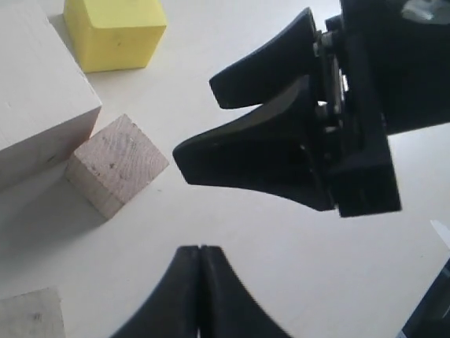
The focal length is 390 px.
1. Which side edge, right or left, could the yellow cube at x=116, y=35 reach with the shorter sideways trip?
Left.
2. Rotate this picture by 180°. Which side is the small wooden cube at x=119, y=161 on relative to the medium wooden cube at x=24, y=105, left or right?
Left.
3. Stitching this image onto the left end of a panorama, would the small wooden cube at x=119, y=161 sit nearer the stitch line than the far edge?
No.
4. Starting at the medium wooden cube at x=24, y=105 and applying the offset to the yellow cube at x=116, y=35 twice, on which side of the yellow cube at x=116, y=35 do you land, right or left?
Right.
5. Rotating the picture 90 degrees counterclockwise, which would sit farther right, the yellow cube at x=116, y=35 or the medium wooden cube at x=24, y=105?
The medium wooden cube.
